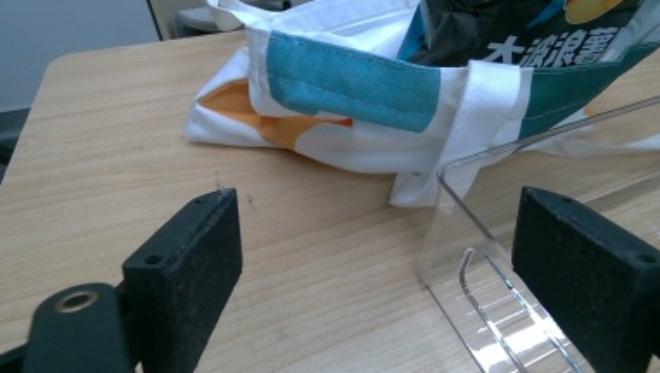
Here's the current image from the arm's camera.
- depth of the point at [609, 356]: 66 millimeters.
- closer one (the point at [441, 330], the point at [495, 106]): The point at [495, 106].
- depth of the point at [171, 109]: 349 millimeters.
- Euclidean the point at [538, 363]–the point at [171, 109]: 339 millimeters.
- viewer distance to the point at [4, 318]: 205 millimeters.
